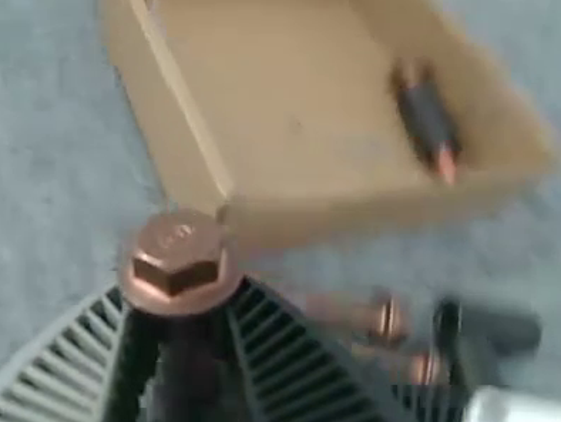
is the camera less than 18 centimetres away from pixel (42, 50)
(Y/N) N
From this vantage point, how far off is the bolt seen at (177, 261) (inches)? The range from the camera to the bolt seen at (177, 261) is 4.3 inches.
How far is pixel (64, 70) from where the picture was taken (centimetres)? The range from the camera to pixel (64, 70) is 25.1 centimetres.
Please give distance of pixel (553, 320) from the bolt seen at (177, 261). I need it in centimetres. Taking depth into account, pixel (553, 320) and the bolt seen at (177, 261) are 16.9 centimetres apart.
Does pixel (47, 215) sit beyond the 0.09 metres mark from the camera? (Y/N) Y
